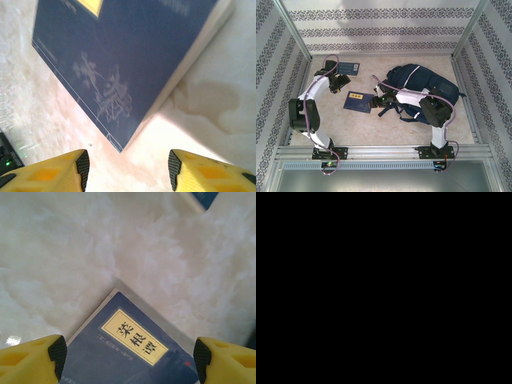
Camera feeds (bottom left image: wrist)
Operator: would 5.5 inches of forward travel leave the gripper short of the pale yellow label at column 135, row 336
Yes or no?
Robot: no
